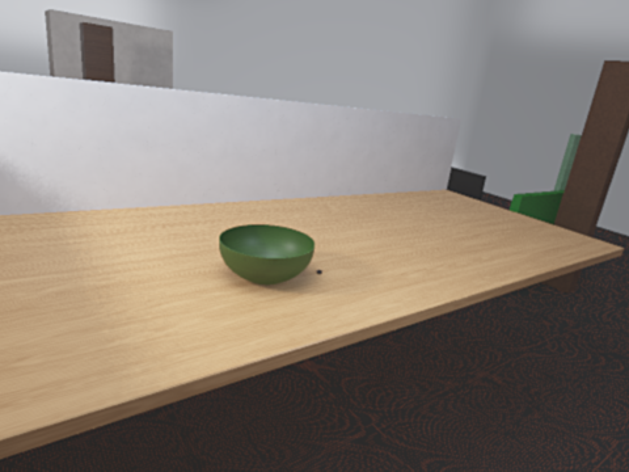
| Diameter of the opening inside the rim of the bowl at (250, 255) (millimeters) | 206 mm |
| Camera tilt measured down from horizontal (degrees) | 19° |
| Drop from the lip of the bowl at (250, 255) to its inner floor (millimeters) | 81 mm |
